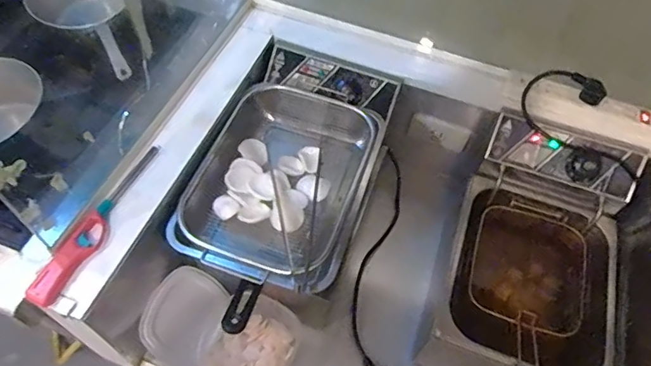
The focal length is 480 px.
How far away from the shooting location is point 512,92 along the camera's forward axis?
84.1 cm

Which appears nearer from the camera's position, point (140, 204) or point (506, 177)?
point (140, 204)

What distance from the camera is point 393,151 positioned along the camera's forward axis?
3.304 ft

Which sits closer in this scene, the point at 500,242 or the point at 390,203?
the point at 500,242

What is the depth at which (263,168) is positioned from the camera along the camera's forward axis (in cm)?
82.4

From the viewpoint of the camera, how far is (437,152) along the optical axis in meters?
1.005

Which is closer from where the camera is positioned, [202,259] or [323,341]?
[202,259]

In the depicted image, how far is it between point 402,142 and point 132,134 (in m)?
0.525

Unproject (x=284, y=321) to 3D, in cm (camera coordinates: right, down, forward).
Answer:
(-7.2, 24.5, 85.4)

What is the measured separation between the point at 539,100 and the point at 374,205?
37.0 centimetres

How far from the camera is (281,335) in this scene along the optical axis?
2.762ft

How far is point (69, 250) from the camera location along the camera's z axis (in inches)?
25.30

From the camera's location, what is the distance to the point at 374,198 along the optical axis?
1004 mm

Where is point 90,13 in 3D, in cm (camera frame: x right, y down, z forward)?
(-45.9, -33.0, 93.8)

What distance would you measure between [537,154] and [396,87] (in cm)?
27.4

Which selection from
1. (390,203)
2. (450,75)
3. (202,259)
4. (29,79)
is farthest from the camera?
(390,203)

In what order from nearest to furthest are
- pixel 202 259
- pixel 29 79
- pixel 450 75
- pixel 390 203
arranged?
pixel 202 259 < pixel 29 79 < pixel 450 75 < pixel 390 203

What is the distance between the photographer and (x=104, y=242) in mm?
661

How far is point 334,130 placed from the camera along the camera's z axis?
0.873 meters

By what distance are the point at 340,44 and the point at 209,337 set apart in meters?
0.597

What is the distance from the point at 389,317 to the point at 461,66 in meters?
0.484

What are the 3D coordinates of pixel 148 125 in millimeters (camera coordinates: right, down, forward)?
(-287, -93, 781)

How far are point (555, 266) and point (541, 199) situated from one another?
0.409ft
